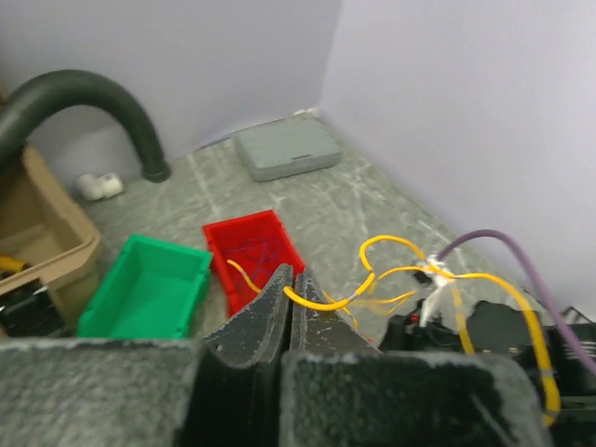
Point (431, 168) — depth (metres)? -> Approximately 0.836m.
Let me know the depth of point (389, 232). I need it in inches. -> It's 30.9in away.
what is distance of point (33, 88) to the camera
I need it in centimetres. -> Around 50.0cm.
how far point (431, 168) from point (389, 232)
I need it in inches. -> The distance is about 6.9in.
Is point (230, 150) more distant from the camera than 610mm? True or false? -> true
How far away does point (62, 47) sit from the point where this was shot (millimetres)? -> About 550mm from the camera.
